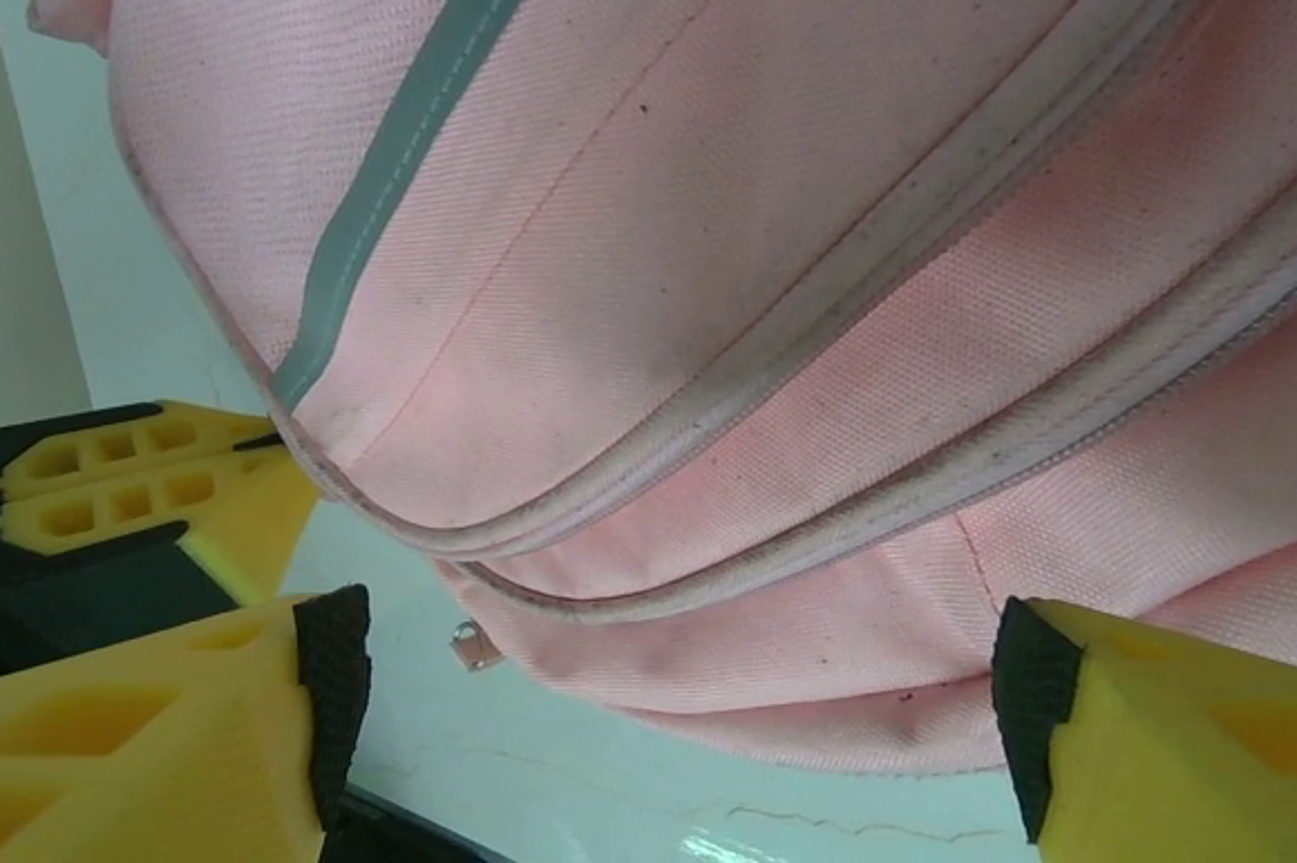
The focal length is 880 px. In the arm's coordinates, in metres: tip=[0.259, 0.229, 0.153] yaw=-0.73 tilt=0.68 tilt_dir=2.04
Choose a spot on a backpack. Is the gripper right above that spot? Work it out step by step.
Backpack: pixel (973, 336)
Where the gripper would land: (870, 498)
Offset right in the image ≈ 0.014 m
Offset up in the image ≈ 0.027 m
Image right, in the arm's axes = (cos(yaw), sin(yaw)) = (cos(-0.73), sin(-0.73)) = (0.745, -0.667)
Image up, in the arm's axes = (-sin(yaw), cos(yaw)) = (0.667, 0.745)
Move = offset right × image right + offset up × image up = 0.014 × (0.745, -0.667) + 0.027 × (0.667, 0.745) = (0.028, 0.011) m
New position = tip + move = (0.259, 0.229) + (0.028, 0.011) = (0.287, 0.240) m
Distance to move = √(0.028² + 0.011²) = 0.030 m
Lined up (within 0.02 m)? 0.030 ≥ 0.02, so no
